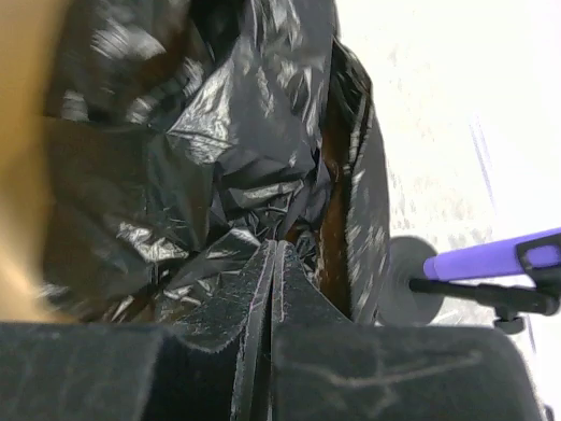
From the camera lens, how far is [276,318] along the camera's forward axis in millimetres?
83

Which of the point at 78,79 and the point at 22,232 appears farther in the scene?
the point at 22,232

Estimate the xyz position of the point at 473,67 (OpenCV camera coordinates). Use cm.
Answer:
(26.6, -19.7, 56.8)

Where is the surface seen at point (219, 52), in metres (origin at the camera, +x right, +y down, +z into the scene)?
(-0.024, -0.062, 0.166)

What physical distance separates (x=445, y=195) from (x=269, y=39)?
1.448 feet

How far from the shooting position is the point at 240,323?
0.08 m

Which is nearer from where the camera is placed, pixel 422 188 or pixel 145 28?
pixel 145 28

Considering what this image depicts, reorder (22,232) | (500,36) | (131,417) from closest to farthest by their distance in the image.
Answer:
1. (131,417)
2. (22,232)
3. (500,36)

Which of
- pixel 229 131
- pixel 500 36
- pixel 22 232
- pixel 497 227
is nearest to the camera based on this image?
pixel 229 131

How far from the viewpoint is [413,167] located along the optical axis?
1.728ft

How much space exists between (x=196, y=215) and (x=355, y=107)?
0.294 feet

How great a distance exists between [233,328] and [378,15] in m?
0.53

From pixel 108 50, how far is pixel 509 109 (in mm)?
534

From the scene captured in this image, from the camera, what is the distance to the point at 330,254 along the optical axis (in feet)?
0.64

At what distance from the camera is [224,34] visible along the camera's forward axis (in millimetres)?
165

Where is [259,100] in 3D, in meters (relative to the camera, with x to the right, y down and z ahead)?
(-0.008, -0.043, 0.164)

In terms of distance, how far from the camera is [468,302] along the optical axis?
55.2 centimetres

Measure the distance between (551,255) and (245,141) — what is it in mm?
284

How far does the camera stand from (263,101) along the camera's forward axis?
0.543 feet

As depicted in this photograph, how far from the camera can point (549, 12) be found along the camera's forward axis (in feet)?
1.52

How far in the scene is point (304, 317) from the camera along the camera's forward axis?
0.274 ft

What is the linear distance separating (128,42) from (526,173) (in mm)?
550

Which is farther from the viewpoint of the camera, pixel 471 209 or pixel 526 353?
pixel 526 353
